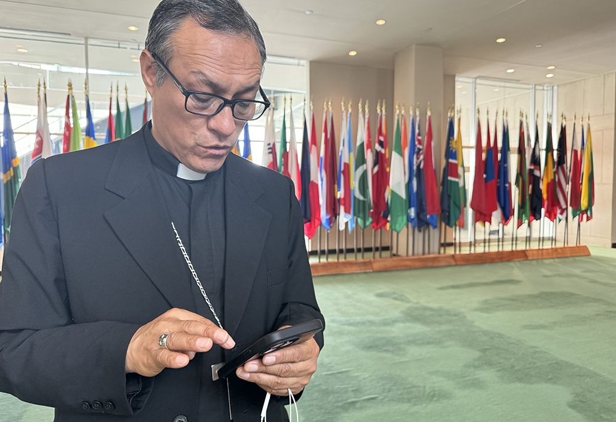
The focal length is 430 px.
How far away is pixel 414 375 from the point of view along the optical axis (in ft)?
9.82

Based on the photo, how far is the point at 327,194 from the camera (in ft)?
22.1

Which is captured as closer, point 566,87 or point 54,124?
point 54,124

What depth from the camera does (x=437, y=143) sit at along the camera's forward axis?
24.0ft

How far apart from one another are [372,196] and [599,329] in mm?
3643

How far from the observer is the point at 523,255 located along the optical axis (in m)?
7.55

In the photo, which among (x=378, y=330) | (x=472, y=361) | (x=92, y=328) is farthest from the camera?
(x=378, y=330)

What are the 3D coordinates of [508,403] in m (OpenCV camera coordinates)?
(1.20, 1.15, 2.60)

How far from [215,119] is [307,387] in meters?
2.40

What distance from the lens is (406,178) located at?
22.7ft

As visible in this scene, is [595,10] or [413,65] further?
[413,65]

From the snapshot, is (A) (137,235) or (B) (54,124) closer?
(A) (137,235)

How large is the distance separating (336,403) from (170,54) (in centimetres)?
235

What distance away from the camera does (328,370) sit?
3.10 metres

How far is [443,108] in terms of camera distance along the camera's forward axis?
27.8 feet

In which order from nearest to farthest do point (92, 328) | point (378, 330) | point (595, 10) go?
1. point (92, 328)
2. point (378, 330)
3. point (595, 10)

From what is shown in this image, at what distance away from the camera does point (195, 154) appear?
94 centimetres

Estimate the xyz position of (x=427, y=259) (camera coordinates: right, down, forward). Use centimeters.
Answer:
(192, 78, 695)

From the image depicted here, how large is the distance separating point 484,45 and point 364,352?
19.0 feet

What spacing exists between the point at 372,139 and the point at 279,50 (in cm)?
255

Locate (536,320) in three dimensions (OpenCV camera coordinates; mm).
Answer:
(2203, 1049, 4172)

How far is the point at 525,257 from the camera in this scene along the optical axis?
24.8ft

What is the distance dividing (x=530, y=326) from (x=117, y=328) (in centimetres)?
408
